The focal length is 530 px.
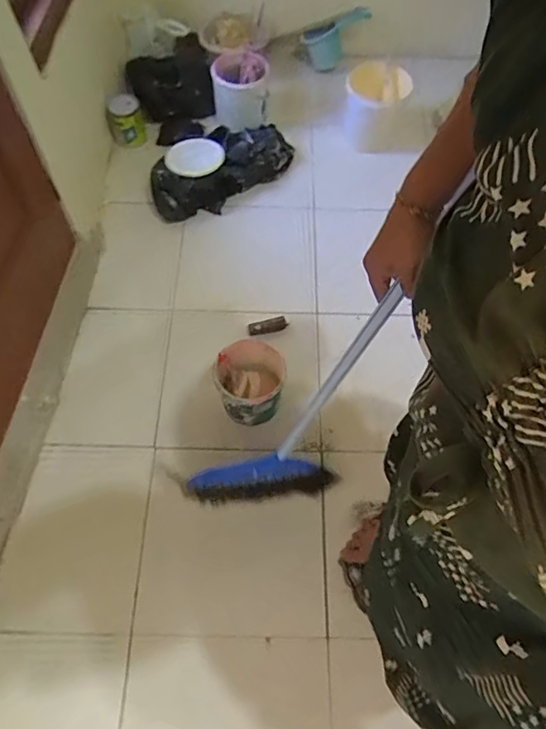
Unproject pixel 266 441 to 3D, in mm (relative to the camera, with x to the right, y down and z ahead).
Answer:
(-14, 178, 1218)

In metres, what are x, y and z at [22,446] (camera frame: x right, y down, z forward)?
(-0.553, 0.180, 1.166)

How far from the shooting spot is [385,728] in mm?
986

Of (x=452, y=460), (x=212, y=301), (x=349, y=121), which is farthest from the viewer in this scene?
(x=349, y=121)

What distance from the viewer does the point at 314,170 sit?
5.111 ft

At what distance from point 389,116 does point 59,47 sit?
94.3 cm

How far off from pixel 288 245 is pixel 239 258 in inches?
5.70

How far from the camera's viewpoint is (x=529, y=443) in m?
0.266

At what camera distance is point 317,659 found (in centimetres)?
107.0

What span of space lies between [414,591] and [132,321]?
0.947 metres

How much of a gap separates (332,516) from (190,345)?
533 millimetres

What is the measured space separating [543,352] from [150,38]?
1.799m

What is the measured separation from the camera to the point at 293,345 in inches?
51.22

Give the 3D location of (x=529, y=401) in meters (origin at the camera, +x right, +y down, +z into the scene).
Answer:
(0.127, 0.018, 0.262)

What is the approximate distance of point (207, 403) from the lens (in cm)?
126.9

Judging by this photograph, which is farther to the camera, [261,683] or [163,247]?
[163,247]

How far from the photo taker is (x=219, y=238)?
147.8 centimetres

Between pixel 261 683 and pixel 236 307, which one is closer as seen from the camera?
pixel 261 683

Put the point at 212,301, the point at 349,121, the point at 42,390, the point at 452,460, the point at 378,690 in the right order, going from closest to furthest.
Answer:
the point at 452,460 < the point at 378,690 < the point at 42,390 < the point at 212,301 < the point at 349,121

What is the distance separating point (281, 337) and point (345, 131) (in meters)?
0.711

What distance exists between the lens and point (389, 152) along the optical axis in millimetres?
1622

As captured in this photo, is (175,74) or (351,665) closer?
(351,665)

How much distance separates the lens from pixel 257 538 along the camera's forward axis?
3.837ft
